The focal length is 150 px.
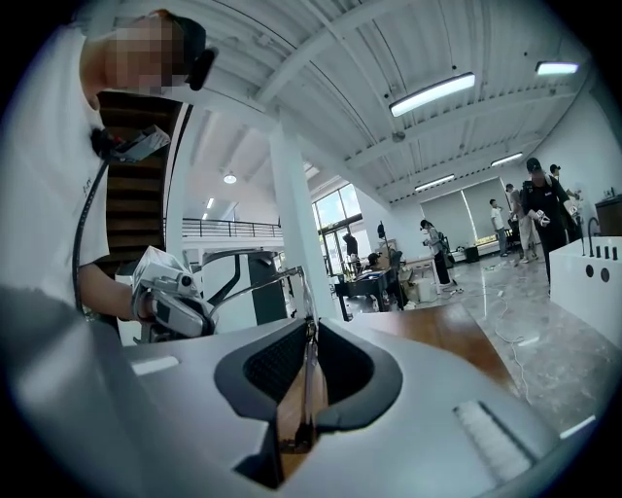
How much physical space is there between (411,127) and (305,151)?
1.78 m

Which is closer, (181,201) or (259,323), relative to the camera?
(181,201)

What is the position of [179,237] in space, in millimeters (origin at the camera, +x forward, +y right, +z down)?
(673, -769, -54)

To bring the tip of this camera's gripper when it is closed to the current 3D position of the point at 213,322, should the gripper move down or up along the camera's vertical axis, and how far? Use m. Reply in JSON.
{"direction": "down", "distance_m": 0.035}

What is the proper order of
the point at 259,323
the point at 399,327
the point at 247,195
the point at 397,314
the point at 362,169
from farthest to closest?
the point at 247,195, the point at 362,169, the point at 259,323, the point at 397,314, the point at 399,327

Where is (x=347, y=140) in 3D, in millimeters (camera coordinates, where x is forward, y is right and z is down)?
(2069, 568, -1749)

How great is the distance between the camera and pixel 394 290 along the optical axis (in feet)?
6.78

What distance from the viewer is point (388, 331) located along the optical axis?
0.56m

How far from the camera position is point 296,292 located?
1.18m

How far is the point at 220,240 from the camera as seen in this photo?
553.8 cm

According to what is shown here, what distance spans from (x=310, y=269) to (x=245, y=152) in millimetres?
5439

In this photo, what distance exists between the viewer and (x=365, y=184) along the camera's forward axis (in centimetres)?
330.2

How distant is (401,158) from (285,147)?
277.0cm

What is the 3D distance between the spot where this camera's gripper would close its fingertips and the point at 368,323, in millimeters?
753

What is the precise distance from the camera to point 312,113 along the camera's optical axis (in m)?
1.50

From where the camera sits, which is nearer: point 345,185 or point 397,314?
point 397,314

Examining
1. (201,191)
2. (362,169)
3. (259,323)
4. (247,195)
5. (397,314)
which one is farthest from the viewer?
(247,195)

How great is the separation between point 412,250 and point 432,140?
364.4 cm

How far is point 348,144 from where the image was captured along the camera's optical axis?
2159 mm

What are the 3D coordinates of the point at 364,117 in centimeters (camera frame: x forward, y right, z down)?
(160.7, 73.5, -183.5)

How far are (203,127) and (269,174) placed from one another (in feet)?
11.07

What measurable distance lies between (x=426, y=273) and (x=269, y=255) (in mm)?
4729

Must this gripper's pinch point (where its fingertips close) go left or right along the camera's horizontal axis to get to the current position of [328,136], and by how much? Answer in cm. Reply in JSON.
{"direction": "right", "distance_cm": 25.6}

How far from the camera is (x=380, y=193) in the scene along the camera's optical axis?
4.01 metres

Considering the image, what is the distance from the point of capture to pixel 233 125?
10.659ft

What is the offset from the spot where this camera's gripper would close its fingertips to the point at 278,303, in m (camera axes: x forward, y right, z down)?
(1.189, -0.313, 0.476)

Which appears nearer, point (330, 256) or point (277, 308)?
point (277, 308)
